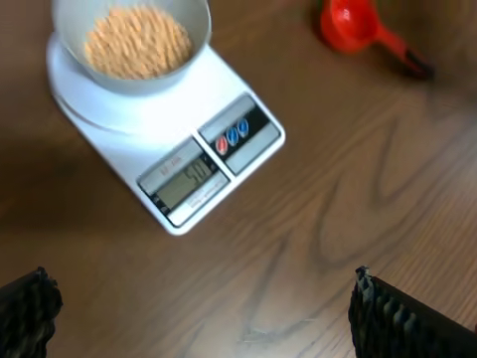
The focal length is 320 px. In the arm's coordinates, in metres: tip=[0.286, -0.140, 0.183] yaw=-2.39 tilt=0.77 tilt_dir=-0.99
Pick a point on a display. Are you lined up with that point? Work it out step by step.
Display: at (186, 182)
Spot straight below the gripper: (170, 283)
Error right in the image ≈ 0.010 m
Error up in the image ≈ 0.087 m
Image right, in the arm's axes = (cos(yaw), sin(yaw)) = (cos(-2.39), sin(-2.39)) = (-0.731, -0.683)
Image up, in the arm's axes = (-sin(yaw), cos(yaw)) = (0.683, -0.731)
Move = error right × image right + error up × image up = 0.010 × (-0.731, -0.683) + 0.087 × (0.683, -0.731) = (0.052, -0.070) m
Target = tip + move = (0.286, -0.140) + (0.052, -0.070) = (0.338, -0.210) m
Length of the move = √(0.052² + (-0.070)²) = 0.087 m
Lined up (within 0.02 m)? 0.087 ≥ 0.02, so no
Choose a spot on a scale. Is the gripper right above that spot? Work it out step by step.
Scale: at (186, 138)
Spot straight below the gripper: (170, 283)
Error right in the image ≈ 0.008 m
Error up in the image ≈ 0.126 m
Image right, in the arm's axes = (cos(yaw), sin(yaw)) = (cos(-2.39), sin(-2.39)) = (-0.731, -0.683)
Image up, in the arm's axes = (-sin(yaw), cos(yaw)) = (0.683, -0.731)
Move = error right × image right + error up × image up = 0.008 × (-0.731, -0.683) + 0.126 × (0.683, -0.731) = (0.080, -0.098) m
Target = tip + move = (0.286, -0.140) + (0.080, -0.098) = (0.366, -0.238) m
Length of the move = √(0.080² + (-0.098)²) = 0.127 m
Lined up (within 0.02 m)? 0.127 ≥ 0.02, so no
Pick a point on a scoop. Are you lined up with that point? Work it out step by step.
Scoop: at (354, 29)
Spot straight below the gripper: (170, 283)
Error right in the image ≈ 0.194 m
Error up in the image ≈ 0.275 m
Image right, in the arm's axes = (cos(yaw), sin(yaw)) = (cos(-2.39), sin(-2.39)) = (-0.731, -0.683)
Image up, in the arm's axes = (-sin(yaw), cos(yaw)) = (0.683, -0.731)
Move = error right × image right + error up × image up = 0.194 × (-0.731, -0.683) + 0.275 × (0.683, -0.731) = (0.046, -0.334) m
Target = tip + move = (0.286, -0.140) + (0.046, -0.334) = (0.332, -0.474) m
Length of the move = √(0.046² + (-0.334)²) = 0.337 m
Lined up (within 0.02 m)? 0.337 ≥ 0.02, so no
